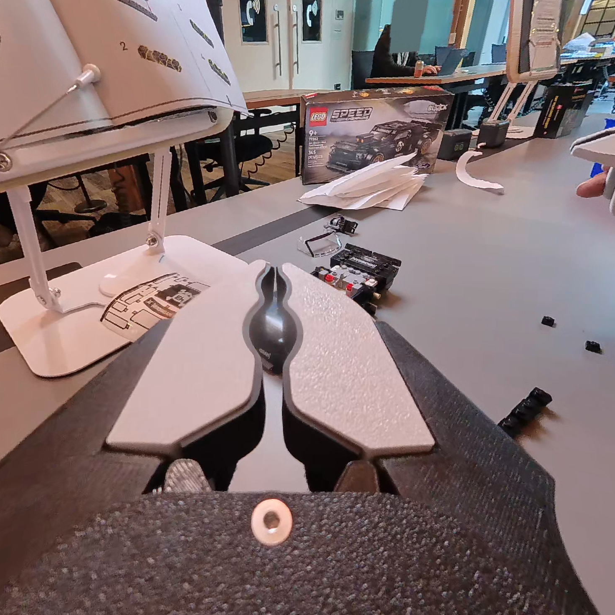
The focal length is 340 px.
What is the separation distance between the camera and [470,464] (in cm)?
6.5

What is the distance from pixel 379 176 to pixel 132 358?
1.711 ft

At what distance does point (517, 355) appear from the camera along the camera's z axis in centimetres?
28.0

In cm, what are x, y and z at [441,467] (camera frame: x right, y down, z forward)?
(2.4, 2.8, 6.5)

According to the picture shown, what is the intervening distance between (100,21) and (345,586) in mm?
315

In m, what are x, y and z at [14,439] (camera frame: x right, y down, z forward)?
(-0.192, 0.086, 0.208)

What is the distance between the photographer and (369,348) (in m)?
0.088

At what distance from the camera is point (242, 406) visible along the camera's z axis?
71mm

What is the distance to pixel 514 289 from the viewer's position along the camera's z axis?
1.170ft

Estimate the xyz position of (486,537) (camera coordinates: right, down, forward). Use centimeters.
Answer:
(2.7, 3.5, 5.6)

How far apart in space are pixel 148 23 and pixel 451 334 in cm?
33.9

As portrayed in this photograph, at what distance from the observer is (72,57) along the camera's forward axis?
19.7 cm

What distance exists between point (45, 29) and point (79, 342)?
224 mm

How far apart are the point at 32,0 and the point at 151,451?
0.271m

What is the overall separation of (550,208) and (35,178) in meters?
0.636

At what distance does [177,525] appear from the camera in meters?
0.049

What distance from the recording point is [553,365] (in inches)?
10.71

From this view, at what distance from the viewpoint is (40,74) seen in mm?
179
